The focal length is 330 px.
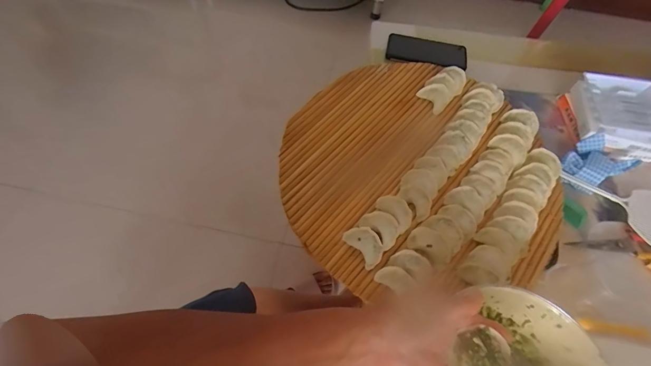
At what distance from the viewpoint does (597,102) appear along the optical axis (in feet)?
1.854

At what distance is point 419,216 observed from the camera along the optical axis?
1.498ft

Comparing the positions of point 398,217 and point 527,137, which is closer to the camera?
point 398,217

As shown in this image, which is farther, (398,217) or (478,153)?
(478,153)

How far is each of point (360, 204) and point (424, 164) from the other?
0.379 feet

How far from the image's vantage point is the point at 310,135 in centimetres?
52.5

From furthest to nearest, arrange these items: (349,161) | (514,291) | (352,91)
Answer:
(352,91), (349,161), (514,291)

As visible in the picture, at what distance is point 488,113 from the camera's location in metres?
0.544

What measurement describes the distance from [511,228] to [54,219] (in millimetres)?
1227

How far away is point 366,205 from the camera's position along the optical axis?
1.542ft

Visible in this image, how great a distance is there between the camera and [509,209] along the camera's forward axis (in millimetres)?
461

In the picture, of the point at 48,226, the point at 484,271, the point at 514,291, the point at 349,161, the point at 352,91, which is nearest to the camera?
the point at 514,291

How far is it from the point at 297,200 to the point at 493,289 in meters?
0.268

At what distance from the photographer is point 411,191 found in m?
0.467

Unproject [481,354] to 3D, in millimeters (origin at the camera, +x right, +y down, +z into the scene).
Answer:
(133, 147, 279)

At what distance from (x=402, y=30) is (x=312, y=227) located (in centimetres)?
56.8

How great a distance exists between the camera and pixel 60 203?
3.292ft

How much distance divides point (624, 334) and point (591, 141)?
30.5 cm

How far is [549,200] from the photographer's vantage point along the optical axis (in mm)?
487

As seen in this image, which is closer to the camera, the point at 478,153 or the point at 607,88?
the point at 478,153

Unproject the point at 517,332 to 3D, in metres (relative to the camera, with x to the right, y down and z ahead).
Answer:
(0.227, 0.177, 0.387)

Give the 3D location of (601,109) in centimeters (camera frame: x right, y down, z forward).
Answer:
(47.4, -12.6, 56.2)
